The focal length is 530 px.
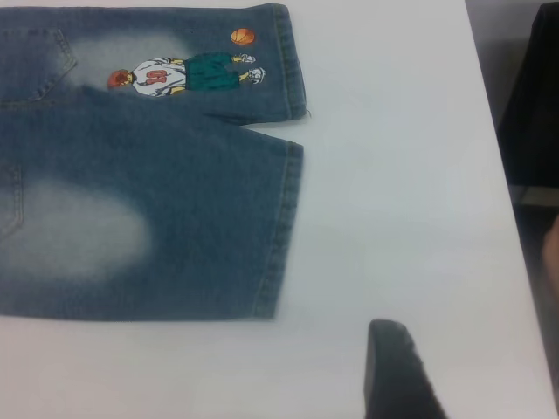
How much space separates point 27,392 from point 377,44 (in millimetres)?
501

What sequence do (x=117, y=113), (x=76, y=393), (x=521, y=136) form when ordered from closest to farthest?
(x=76, y=393)
(x=117, y=113)
(x=521, y=136)

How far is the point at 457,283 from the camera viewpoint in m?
0.451

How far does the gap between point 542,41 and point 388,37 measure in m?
0.448

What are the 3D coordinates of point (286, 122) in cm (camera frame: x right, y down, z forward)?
(1.3, -9.6, 55.4)

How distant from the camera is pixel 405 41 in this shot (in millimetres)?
624

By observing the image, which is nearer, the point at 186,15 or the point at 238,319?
the point at 238,319

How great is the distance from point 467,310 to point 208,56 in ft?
1.287

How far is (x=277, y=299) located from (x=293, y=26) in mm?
360

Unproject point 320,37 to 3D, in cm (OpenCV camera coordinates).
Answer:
(5.3, -20.8, 62.9)

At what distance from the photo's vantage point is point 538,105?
100.3 cm

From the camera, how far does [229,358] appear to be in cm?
41.5

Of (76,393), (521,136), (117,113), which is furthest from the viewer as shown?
(521,136)

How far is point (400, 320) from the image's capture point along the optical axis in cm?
43.2

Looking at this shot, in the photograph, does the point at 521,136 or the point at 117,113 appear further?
the point at 521,136

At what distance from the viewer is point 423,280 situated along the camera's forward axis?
17.79 inches

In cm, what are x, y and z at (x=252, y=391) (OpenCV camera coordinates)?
(-1.6, 13.4, 40.1)

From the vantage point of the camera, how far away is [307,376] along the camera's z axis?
40.8 cm

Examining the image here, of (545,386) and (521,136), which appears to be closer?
(545,386)

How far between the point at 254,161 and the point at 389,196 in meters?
0.134

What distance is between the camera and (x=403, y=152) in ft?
1.739

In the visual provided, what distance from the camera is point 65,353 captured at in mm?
420

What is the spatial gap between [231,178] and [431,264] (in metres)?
0.198
